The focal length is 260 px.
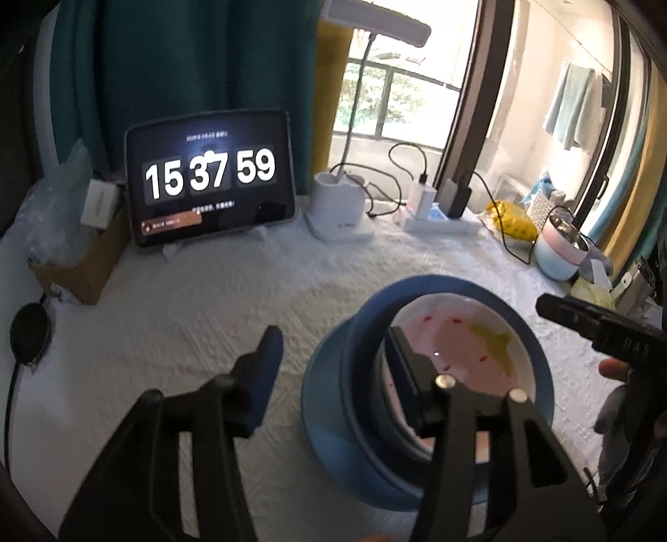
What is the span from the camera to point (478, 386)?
0.524 ft

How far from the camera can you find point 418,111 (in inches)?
68.21

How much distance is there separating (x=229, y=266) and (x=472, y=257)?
393 millimetres

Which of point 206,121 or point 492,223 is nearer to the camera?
point 206,121

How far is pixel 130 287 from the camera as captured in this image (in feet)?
0.816

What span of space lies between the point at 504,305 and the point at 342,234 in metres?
0.254

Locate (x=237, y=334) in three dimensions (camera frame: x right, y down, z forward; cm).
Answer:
(-9.5, 6.6, 24.1)

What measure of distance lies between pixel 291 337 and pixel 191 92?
364 mm

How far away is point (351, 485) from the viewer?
0.410 feet

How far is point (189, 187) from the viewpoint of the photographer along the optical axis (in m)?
0.295

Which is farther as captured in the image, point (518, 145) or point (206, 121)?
point (518, 145)

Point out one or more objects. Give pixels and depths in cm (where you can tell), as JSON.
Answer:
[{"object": "cardboard box", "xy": [84, 267]}, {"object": "pink strawberry-print bowl", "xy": [471, 350], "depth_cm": 17.4}, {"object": "power strip", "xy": [438, 217], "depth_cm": 44.0}, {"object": "dark blue bowl", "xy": [363, 334], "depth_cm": 15.0}, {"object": "lighter blue bowl", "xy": [329, 417], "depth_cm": 16.3}, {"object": "tablet clock", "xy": [209, 184], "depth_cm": 30.8}]

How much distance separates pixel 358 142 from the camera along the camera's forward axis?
1783 millimetres

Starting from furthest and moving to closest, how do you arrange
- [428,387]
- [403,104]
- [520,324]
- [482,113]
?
[403,104] → [482,113] → [520,324] → [428,387]

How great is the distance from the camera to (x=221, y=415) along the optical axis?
0.063 m

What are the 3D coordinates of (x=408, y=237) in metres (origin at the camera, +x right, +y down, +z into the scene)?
(0.130, -0.055, 0.419)

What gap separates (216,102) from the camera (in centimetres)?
29.7

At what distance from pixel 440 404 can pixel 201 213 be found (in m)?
0.345
